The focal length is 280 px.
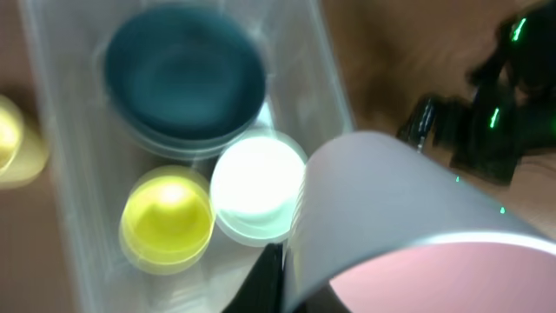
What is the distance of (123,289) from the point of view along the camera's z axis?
0.337 meters

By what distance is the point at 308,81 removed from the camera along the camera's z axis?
368mm

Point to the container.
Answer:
(61, 175)

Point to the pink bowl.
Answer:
[417,243]

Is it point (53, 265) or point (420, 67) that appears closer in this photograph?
point (53, 265)

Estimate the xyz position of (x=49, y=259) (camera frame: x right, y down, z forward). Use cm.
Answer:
(-26.4, 11.8, 32.0)

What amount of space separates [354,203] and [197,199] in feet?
0.729

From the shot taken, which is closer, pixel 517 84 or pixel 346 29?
pixel 517 84

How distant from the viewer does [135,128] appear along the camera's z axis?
29.0 centimetres

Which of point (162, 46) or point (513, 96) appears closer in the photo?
point (513, 96)

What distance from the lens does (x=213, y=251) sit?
0.372 metres

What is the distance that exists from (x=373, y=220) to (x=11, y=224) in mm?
411

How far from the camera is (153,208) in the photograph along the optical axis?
265mm

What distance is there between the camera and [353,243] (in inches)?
2.61

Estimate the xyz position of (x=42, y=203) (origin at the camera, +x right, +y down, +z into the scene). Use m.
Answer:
(-0.277, 0.055, 0.325)

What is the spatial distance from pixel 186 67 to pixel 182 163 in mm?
124

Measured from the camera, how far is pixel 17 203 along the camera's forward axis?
31.9 centimetres

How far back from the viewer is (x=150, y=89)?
1.074 feet

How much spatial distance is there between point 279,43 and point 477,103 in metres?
0.266
